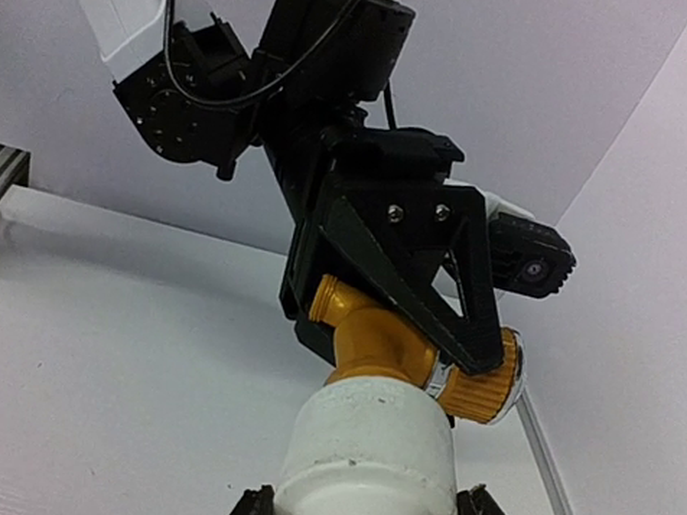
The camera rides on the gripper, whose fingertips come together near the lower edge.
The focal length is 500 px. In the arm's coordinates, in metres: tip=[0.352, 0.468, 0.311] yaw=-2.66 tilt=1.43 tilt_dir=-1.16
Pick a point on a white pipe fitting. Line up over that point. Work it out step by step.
White pipe fitting: at (365, 501)
Where the gripper would land: (374, 513)
Error right in the image ≈ -0.009 m
Error up in the image ≈ -0.007 m (measured parallel to the ground, though from here the point appears above the landing spot)
Image right, in the arm's axes = (cos(yaw), sin(yaw)) = (cos(-2.66), sin(-2.66)) = (-0.886, -0.463)
Image up, in the arm's axes = (-sin(yaw), cos(yaw)) = (0.463, -0.886)
Move = error right · image right + error up · image up = -0.009 · (-0.886, -0.463) + (-0.007) · (0.463, -0.886) = (0.005, 0.010) m
Goal = tip + move = (0.352, 0.468) + (0.005, 0.010) = (0.357, 0.478) m
Distance to move = √(0.005² + 0.010²) = 0.011 m
Lined up before the move (within 0.02 m)? 0.011 < 0.02, so yes
